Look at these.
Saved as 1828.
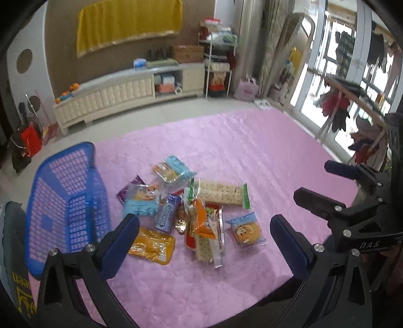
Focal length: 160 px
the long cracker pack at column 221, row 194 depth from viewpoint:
32.5 centimetres.
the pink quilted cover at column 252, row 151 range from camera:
44.4 centimetres.
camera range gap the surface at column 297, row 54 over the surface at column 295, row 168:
141.7 centimetres.
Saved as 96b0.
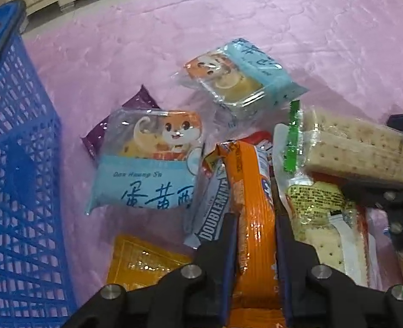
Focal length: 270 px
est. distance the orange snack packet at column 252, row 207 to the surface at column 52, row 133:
18.5 centimetres.
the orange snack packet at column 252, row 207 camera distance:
11.5 centimetres.
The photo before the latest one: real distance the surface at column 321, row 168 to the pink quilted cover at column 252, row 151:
27.2 centimetres.
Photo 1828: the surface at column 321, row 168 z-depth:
42.5 centimetres.
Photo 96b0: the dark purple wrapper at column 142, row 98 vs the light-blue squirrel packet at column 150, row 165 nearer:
The light-blue squirrel packet.
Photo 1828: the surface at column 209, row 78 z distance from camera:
148.9 centimetres.
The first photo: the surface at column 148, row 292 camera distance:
18.8 centimetres.
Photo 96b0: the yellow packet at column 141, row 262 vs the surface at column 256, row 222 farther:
The yellow packet at column 141, row 262.
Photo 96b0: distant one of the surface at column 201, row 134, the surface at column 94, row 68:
The surface at column 94, row 68.
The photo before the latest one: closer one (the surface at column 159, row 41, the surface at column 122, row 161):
The surface at column 122, row 161.
